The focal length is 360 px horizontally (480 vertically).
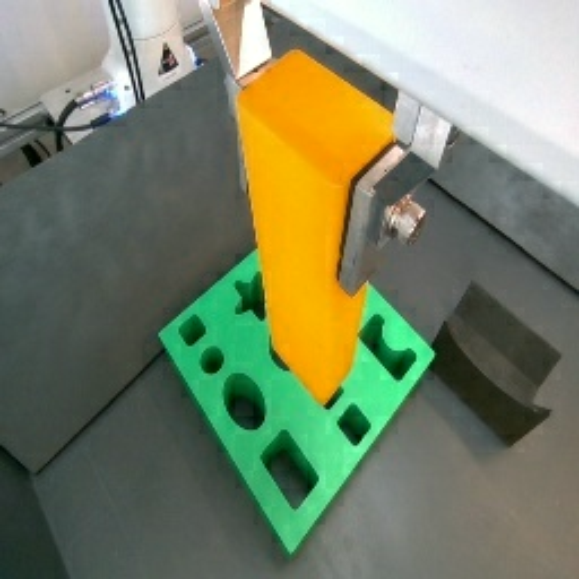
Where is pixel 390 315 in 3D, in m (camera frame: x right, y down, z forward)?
(0.130, 0.021, 0.430)

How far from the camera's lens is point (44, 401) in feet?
1.245

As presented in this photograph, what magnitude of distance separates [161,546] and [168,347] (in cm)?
15.5

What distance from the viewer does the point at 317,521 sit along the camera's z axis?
0.358 m

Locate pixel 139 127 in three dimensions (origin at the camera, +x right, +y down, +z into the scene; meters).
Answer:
(-0.170, -0.146, 0.417)

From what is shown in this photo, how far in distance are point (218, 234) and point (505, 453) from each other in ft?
1.341

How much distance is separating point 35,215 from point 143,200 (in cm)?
11.2

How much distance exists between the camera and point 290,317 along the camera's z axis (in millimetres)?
203

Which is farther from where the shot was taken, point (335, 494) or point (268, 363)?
point (268, 363)

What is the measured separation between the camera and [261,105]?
0.434 ft

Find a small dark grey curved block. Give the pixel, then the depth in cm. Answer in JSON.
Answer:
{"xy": [498, 363], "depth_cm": 45.3}

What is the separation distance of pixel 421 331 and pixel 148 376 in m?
0.360

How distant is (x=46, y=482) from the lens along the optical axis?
38.4 centimetres

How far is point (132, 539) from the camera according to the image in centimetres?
36.1

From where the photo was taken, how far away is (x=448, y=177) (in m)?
0.612

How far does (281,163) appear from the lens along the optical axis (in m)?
0.132

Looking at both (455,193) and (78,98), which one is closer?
(455,193)

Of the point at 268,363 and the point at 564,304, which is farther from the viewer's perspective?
the point at 564,304
